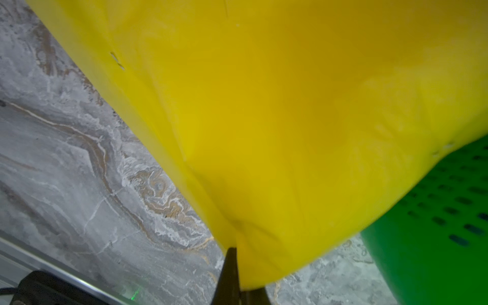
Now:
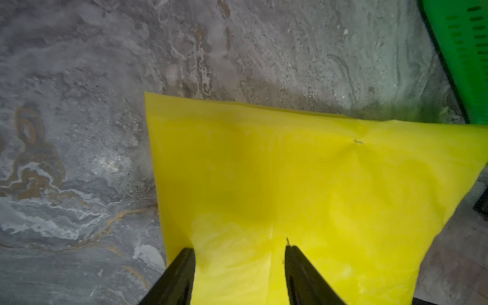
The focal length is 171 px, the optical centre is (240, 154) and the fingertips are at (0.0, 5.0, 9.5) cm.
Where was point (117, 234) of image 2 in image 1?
[208, 249]
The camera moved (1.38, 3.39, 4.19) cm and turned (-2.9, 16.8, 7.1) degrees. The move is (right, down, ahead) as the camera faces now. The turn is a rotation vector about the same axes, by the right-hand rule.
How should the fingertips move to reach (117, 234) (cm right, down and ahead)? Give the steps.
Match in image 1: (208, 249)
Lens distortion: small
Without the rotation = (208, 249) rotated by (2.9, -16.8, -7.1) degrees = (166, 253)
Parallax in x = 166 − 117 = 49 px
Pixels from centre = 166 − 240 = -74 px
Depth = (focal length × move right − pixels from centre × move ahead) ÷ parallax = (171 × 1.38 − (-74) × 4.19) ÷ 49 = (235.98 − (-310.06)) ÷ 49 = 546.04 ÷ 49 = 11.1 cm
Right of the camera ≈ -8.0 cm
Down from the camera ≈ 4.9 cm
Offset = (right, down, depth) − fingertips = (-8.0, 4.9, 11.1) − (0.0, 5.0, 9.5) = (-8.0, -0.1, 1.6) cm
Would closing now pinch that exact spot? no
